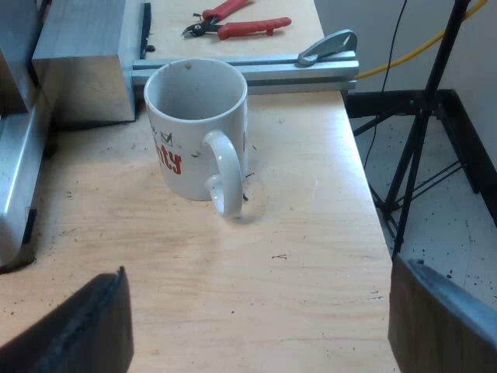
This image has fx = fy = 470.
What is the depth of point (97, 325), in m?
0.087
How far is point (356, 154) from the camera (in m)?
0.479
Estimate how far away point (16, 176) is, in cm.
38.5
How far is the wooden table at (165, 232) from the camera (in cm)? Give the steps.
True size ≈ 30.4 cm
Endpoints: (34, 232), (380, 232)
Apparent size = 380 - 34 = 346 px
Distance = focal length · true size / apparent size = 470 · 30.4 / 346 = 41.3 cm
